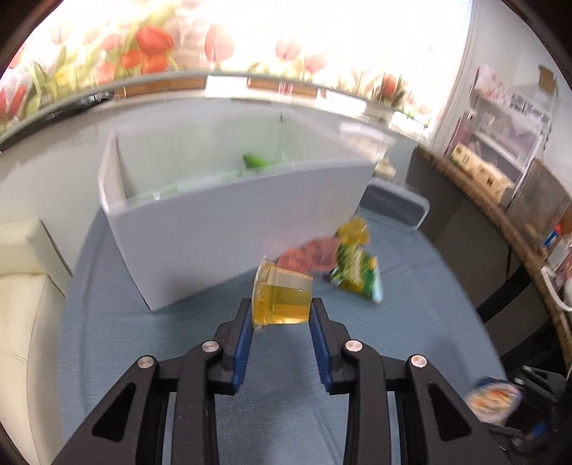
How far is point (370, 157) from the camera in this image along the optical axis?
248 millimetres

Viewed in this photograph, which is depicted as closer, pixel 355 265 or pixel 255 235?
pixel 255 235

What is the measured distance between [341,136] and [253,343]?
0.343m

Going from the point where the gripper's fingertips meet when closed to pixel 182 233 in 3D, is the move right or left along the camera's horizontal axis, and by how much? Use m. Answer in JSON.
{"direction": "left", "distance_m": 0.071}

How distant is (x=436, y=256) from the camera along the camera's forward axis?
0.338 metres

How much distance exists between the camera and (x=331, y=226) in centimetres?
28.4

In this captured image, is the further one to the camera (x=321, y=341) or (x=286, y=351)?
(x=286, y=351)

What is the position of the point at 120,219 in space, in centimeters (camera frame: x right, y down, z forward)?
(-9.7, -1.7, 10.6)

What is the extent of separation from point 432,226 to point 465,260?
1.036ft

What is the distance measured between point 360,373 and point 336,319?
16.2 centimetres

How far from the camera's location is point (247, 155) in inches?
14.11

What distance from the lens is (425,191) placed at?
0.786 metres

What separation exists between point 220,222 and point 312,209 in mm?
104

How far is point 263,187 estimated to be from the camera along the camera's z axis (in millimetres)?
164

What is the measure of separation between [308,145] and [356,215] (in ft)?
0.475

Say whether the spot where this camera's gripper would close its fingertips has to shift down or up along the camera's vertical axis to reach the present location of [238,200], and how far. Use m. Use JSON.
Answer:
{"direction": "up", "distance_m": 0.069}

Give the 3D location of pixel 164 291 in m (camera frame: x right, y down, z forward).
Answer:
(-0.104, 0.040, 0.173)

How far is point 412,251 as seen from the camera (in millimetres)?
328

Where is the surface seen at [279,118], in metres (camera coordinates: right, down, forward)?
(-0.006, -0.228, 0.342)

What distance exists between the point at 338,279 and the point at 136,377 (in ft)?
0.700

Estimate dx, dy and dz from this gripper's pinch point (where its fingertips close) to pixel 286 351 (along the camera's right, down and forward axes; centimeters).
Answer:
(0.4, 6.0, 5.4)

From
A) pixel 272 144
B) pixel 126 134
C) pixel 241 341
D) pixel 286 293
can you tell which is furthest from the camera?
pixel 272 144

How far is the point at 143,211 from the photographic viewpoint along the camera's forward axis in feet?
0.374

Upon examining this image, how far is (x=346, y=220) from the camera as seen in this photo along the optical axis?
30.0cm

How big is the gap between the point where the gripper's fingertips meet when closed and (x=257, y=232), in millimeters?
86

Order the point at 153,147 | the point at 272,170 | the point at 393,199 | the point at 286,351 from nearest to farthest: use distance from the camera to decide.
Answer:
the point at 272,170 → the point at 286,351 → the point at 153,147 → the point at 393,199

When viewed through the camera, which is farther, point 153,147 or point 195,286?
point 153,147
